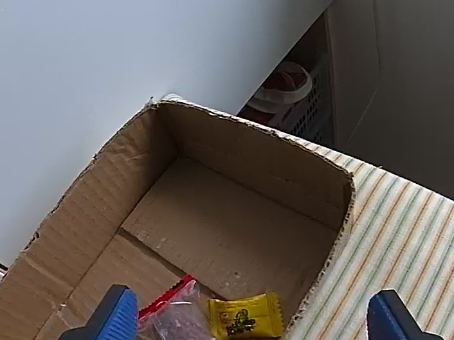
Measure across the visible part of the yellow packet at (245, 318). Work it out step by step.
Actual span ≈ 2.4 cm
Edge pixels: (243, 298), (247, 337)
Span in pixels = √((247 − 243)² + (337 − 298)²) = 39 px
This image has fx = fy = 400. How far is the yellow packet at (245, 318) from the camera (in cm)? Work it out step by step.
Depth = focal length × actual span ÷ span in pixels = 400 × 2.4 ÷ 39 = 24.6 cm
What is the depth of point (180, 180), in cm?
30.6
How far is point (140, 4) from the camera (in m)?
0.313
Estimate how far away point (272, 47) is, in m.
0.520
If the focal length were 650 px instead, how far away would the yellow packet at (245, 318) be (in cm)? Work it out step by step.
Depth = focal length × actual span ÷ span in pixels = 650 × 2.4 ÷ 39 = 40.0 cm
